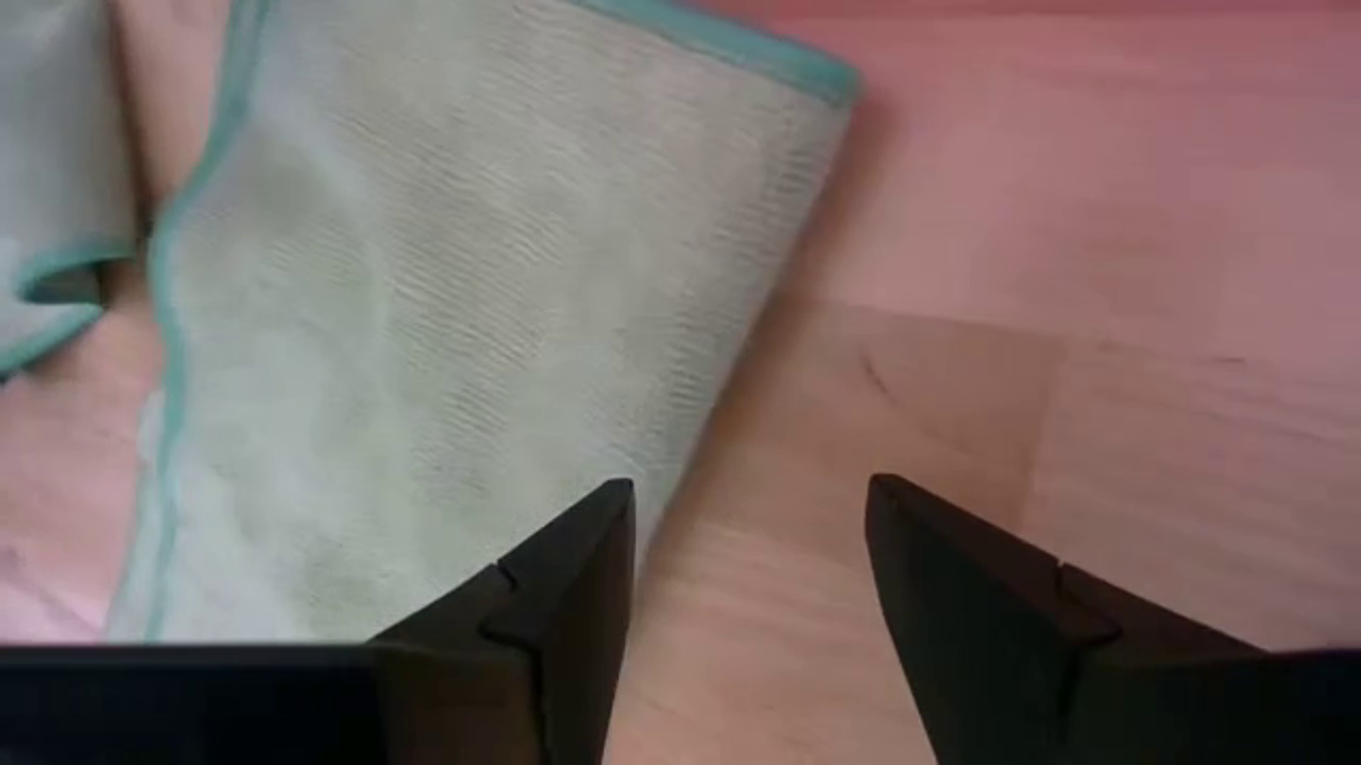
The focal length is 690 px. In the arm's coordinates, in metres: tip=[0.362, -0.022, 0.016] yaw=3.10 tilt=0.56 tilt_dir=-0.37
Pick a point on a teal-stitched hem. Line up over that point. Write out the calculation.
Teal-stitched hem: at (745, 45)
Spot straight below the gripper: (799, 467)
Gap right in the image ≈ -0.014 m
Gap up in the image ≈ 0.074 m
Image right, in the arm's axes = (cos(yaw), sin(yaw)) = (cos(3.10), sin(3.10)) = (-0.999, 0.042)
Image up, in the arm's axes = (-sin(yaw), cos(yaw)) = (-0.042, -0.999)
Move = gap right × image right + gap up × image up = -0.014 × (-0.999, 0.042) + 0.074 × (-0.042, -0.999) = (0.011, -0.075) m
New position = tip + move = (0.362, -0.022) + (0.011, -0.075) = (0.373, -0.097) m
Length of the move = √(0.011² + (-0.075)²) = 0.076 m
Lined up before the move (within 0.02 m)? 0.076 ≥ 0.02, so no
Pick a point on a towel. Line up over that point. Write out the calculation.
Towel: at (479, 224)
Spot straight below the gripper: (799, 467)
Gap right in the image ≈ -0.079 m
Gap up in the image ≈ 0.045 m
Image right, in the arm's axes = (cos(yaw), sin(yaw)) = (cos(3.10), sin(3.10)) = (-0.999, 0.042)
Image up, in the arm's axes = (-sin(yaw), cos(yaw)) = (-0.042, -0.999)
Move = gap right × image right + gap up × image up = -0.079 × (-0.999, 0.042) + 0.045 × (-0.042, -0.999) = (0.077, -0.048) m
New position = tip + move = (0.362, -0.022) + (0.077, -0.048) = (0.439, -0.070) m
Length of the move = √(0.077² + (-0.048)²) = 0.091 m
Lined up before the move (within 0.02 m)? 0.091 ≥ 0.02, so no
